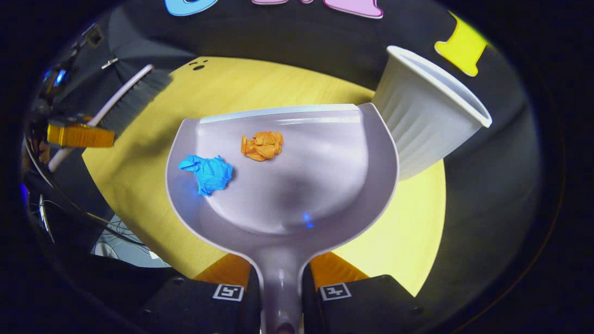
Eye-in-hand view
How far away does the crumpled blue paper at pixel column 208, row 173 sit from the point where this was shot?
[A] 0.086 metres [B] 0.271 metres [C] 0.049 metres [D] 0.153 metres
[D]
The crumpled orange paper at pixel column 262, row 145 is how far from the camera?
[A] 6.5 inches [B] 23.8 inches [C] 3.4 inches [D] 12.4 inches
[A]
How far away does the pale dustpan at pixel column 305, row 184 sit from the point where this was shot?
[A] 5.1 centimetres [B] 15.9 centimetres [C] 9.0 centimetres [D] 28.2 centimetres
[B]
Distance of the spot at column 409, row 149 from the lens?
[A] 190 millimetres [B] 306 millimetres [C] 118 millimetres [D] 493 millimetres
[A]
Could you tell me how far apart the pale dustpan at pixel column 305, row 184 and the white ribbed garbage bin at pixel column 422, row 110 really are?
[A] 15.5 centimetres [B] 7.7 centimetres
[A]
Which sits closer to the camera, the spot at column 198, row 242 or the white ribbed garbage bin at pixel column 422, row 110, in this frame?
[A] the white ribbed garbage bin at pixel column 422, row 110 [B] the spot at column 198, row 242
[A]
